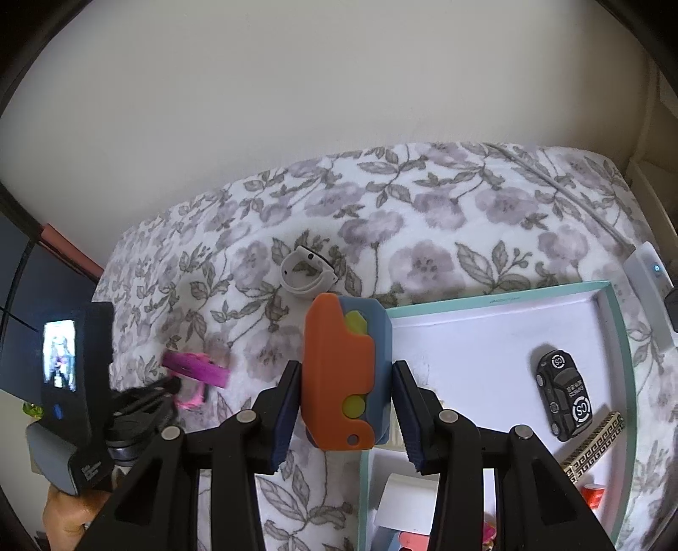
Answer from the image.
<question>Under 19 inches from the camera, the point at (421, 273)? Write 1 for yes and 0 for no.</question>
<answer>1</answer>
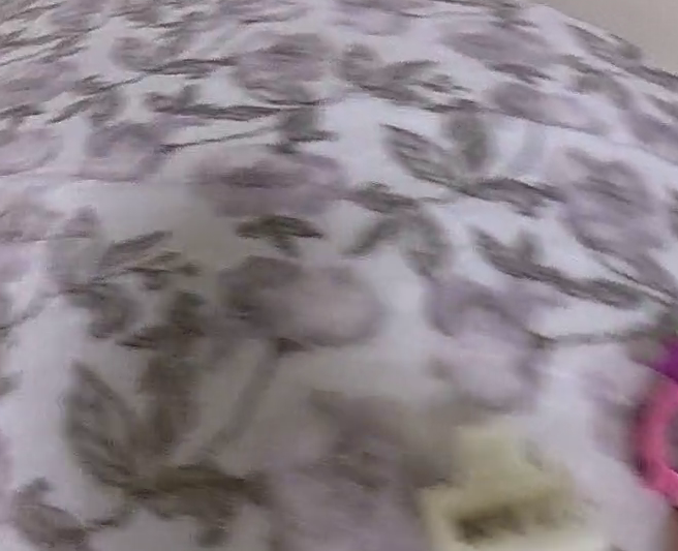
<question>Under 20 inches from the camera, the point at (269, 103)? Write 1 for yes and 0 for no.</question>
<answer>1</answer>
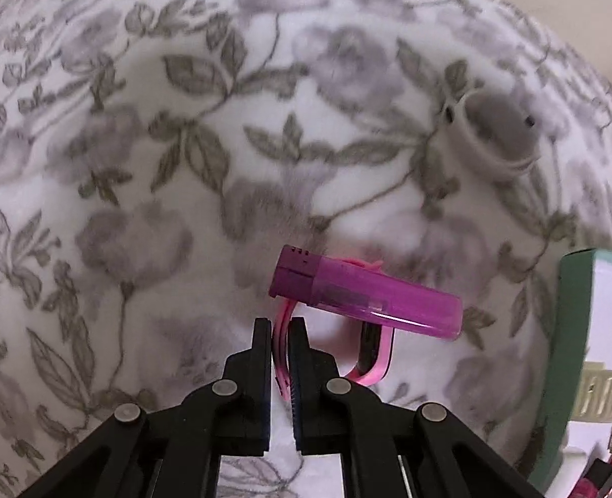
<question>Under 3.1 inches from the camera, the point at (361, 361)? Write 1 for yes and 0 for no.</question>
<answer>0</answer>
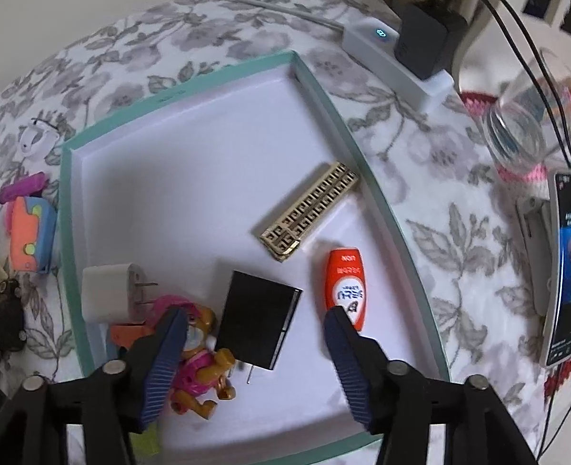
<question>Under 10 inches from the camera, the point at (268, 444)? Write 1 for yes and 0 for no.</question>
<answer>1</answer>
